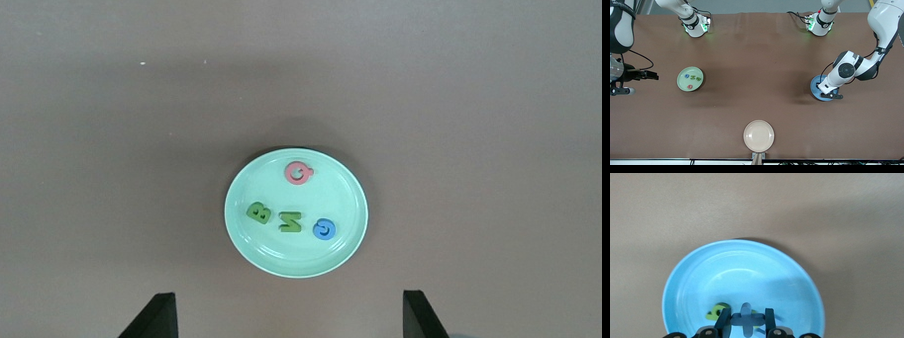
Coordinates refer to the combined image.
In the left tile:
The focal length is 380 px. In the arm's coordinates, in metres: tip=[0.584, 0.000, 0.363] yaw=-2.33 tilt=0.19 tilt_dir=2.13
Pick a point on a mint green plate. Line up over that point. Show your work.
Mint green plate: pixel (248, 190)
Spot straight below the gripper: (316, 122)
Gap right in the picture ~ -0.096 m
Gap up in the picture ~ -0.095 m
Picture right, in the arm's axes = (cos(yaw), sin(yaw)) = (cos(-2.33), sin(-2.33)) = (-0.688, -0.725)
Picture up, in the arm's axes = (-sin(yaw), cos(yaw)) = (0.725, -0.688)
Move = gap right * picture right + gap up * picture up = -0.096 * (-0.688, -0.725) + (-0.095) * (0.725, -0.688) = (-0.003, 0.135) m
Goal = tip + move = (0.584, 0.000) + (-0.003, 0.135) = (0.581, 0.135) m
Length of the move = sqrt((-0.003)**2 + 0.135**2) = 0.135 m
Lined up before the move (within 0.02 m)? 0.135 >= 0.02, so no
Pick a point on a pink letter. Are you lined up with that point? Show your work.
Pink letter: pixel (300, 173)
Spot straight below the gripper: (316, 122)
Gap right in the picture ~ -0.023 m
Gap up in the picture ~ -0.070 m
Picture right, in the arm's axes = (cos(yaw), sin(yaw)) = (cos(-2.33), sin(-2.33)) = (-0.688, -0.725)
Picture up, in the arm's axes = (-sin(yaw), cos(yaw)) = (0.725, -0.688)
Move = gap right * picture right + gap up * picture up = -0.023 * (-0.688, -0.725) + (-0.070) * (0.725, -0.688) = (-0.035, 0.065) m
Goal = tip + move = (0.584, 0.000) + (-0.035, 0.065) = (0.549, 0.065) m
Length of the move = sqrt((-0.035)**2 + 0.065**2) = 0.074 m
Lined up (within 0.02 m)? 0.074 >= 0.02, so no
